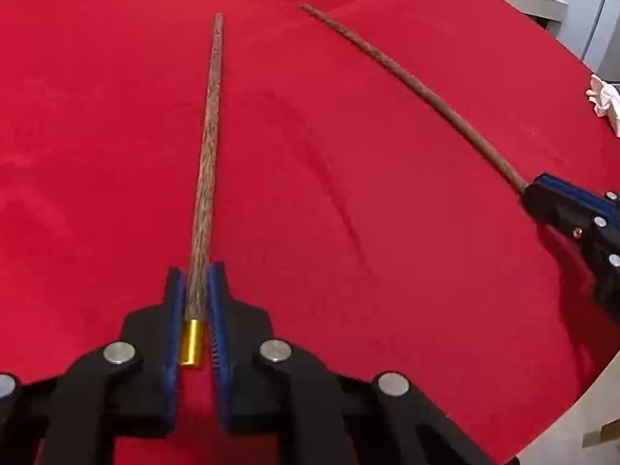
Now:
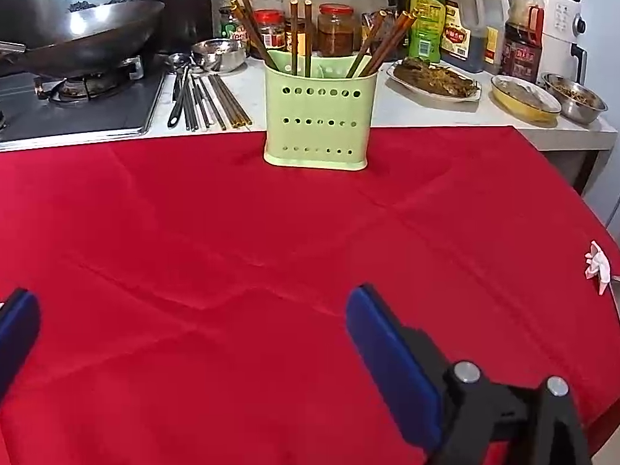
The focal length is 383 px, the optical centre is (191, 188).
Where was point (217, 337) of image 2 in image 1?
[47, 211]
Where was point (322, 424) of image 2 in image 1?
hidden
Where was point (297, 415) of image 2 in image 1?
hidden
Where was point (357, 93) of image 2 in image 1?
out of view
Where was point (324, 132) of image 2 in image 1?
out of view
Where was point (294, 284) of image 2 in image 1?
[184, 110]
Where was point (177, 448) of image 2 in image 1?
out of view
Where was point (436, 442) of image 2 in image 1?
on the gripper
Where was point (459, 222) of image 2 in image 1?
[425, 37]
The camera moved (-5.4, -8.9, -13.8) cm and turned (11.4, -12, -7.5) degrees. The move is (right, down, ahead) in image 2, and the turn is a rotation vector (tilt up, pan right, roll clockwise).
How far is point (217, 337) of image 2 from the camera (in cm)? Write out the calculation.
Match in image 1: (47, 211)
Lens distortion: too large to triangulate
Depth ≈ 30.6 cm
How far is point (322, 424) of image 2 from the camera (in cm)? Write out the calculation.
Match in image 1: hidden, so can't triangulate
Depth ≈ 23.0 cm
